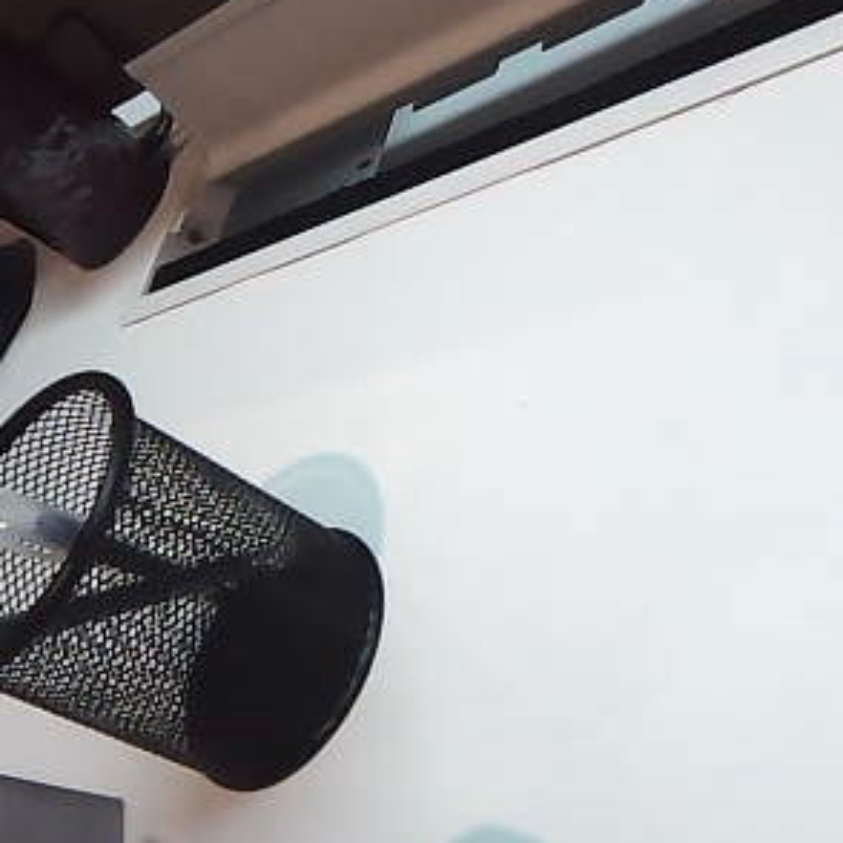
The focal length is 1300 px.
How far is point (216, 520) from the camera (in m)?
0.35
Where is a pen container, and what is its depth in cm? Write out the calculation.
Location: (167, 606)
Endpoints: (104, 732), (199, 453)
Span in pixels = √((199 − 104)² + (732 − 453)²) = 295 px
Actual span ≈ 7.9 cm
Depth = focal length × actual span ÷ span in pixels = 1300 × 7.9 ÷ 295 = 34.8 cm
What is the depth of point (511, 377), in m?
0.40
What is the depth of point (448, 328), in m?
0.43
